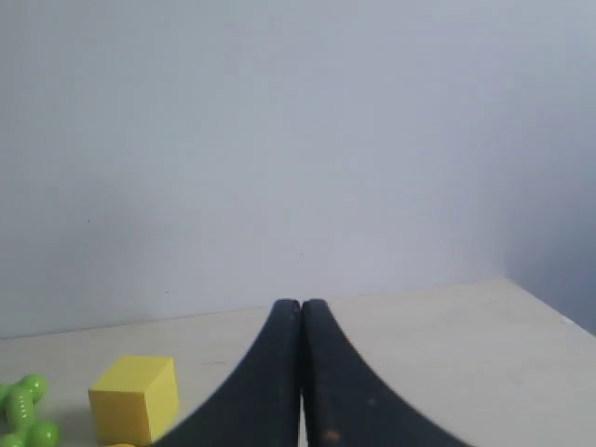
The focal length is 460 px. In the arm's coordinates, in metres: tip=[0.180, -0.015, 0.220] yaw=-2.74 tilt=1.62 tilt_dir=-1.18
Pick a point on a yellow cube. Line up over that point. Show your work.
Yellow cube: at (133, 399)
Spot straight below the gripper: below the image
Gap right in the image ≈ -0.164 m
Gap up in the image ≈ 0.252 m
Image right, in the arm's axes = (cos(yaw), sin(yaw)) = (cos(-2.74), sin(-2.74)) = (-0.920, -0.391)
Image up, in the arm's axes = (-sin(yaw), cos(yaw)) = (0.391, -0.920)
Move = gap right × image right + gap up × image up = -0.164 × (-0.920, -0.391) + 0.252 × (0.391, -0.920) = (0.249, -0.168) m
Goal = tip + move = (0.180, -0.015) + (0.249, -0.168) = (0.429, -0.183) m
Distance to move = √(0.249² + (-0.168)²) = 0.300 m
Lined up to begin with (within 0.02 m)? 0.300 ≥ 0.02, so no
